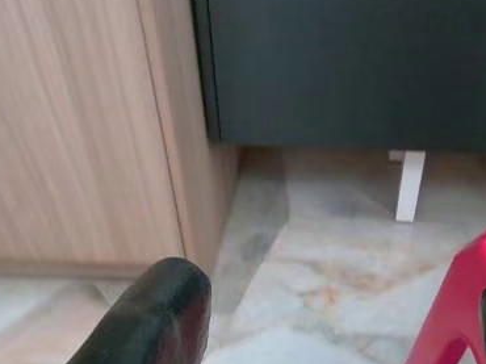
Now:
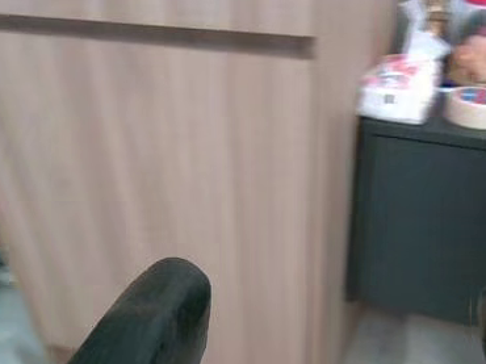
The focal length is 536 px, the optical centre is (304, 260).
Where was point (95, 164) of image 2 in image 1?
out of view
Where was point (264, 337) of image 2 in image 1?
[121, 182]
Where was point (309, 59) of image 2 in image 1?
out of view
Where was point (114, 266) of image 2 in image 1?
out of view
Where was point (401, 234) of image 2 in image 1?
[255, 50]
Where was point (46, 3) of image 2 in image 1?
out of view
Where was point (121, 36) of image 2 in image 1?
out of view
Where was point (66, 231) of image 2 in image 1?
out of view
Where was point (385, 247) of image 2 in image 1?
[241, 69]
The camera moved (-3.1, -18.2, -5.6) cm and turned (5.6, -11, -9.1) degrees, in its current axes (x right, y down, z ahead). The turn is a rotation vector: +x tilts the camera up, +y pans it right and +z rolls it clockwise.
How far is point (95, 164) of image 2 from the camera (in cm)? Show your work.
In image 1: out of view, so can't triangulate
Depth ≈ 75.1 cm
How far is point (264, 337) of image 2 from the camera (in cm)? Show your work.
In image 1: (121, 182)
Lens distortion: small
Without the rotation = (121, 182) rotated by (-5.6, 11, 9.1) degrees = (241, 219)
Shift in y = 219 − 337 = -118 px
Pixels from centre = 219 − 260 = -41 px
Depth = (focal length × move down − pixels from centre × move ahead) / shift = (536 × (-18.2) − (-41) × (-5.6)) / (-118) = (-9755.2 − 229.6) / (-118) = -9984.8 / (-118) = 84.6 cm
